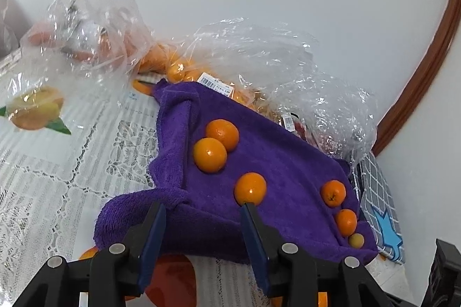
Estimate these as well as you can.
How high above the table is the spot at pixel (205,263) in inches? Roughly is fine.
0 inches.
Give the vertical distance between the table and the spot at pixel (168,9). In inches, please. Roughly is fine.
4 inches.
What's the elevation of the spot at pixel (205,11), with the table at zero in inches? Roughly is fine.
5 inches.
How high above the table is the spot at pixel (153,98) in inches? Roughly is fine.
0 inches.
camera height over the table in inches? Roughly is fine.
6 inches.
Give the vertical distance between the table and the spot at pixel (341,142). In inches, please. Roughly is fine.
3 inches.
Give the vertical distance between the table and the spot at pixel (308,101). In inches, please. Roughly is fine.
3 inches.
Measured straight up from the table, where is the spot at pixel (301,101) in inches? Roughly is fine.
3 inches.
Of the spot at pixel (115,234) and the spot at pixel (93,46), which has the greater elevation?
The spot at pixel (93,46).
